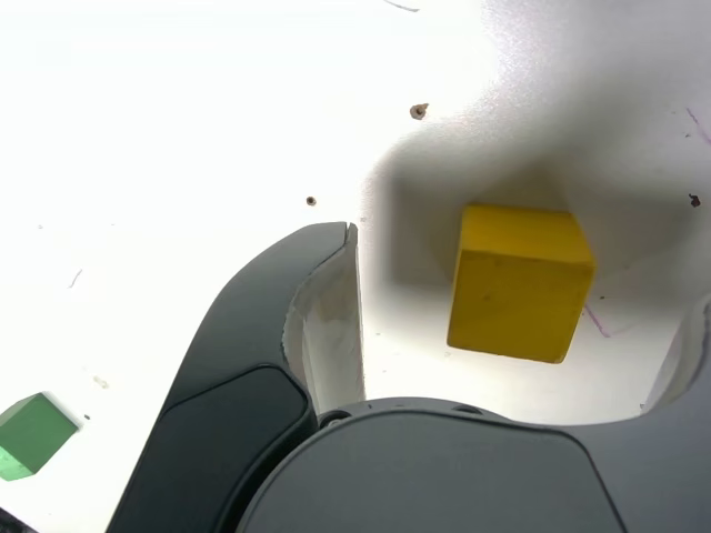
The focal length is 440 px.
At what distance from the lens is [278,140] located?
176 millimetres

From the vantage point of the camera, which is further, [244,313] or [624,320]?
[624,320]

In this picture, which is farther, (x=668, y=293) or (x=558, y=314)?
(x=668, y=293)

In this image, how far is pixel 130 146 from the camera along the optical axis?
194mm

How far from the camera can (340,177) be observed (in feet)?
0.584

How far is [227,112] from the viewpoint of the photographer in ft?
0.575

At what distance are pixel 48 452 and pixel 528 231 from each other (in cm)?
35.6

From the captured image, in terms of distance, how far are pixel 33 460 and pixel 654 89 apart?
0.408 m

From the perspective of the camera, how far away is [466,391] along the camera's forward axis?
0.219 m

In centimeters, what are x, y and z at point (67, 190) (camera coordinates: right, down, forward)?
(-14.3, -3.9, 21.6)

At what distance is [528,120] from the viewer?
15.0 cm

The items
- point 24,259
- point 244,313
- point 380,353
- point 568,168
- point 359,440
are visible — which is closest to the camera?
point 359,440

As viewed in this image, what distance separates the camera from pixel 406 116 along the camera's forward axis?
160 mm

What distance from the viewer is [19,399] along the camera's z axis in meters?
0.331

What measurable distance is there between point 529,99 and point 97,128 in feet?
0.596

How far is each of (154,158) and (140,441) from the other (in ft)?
0.750

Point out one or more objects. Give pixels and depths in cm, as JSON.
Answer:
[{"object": "yellow cube", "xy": [519, 283], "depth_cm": 13.9}]

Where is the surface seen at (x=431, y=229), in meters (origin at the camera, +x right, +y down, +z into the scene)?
(0.033, -0.016, 0.180)
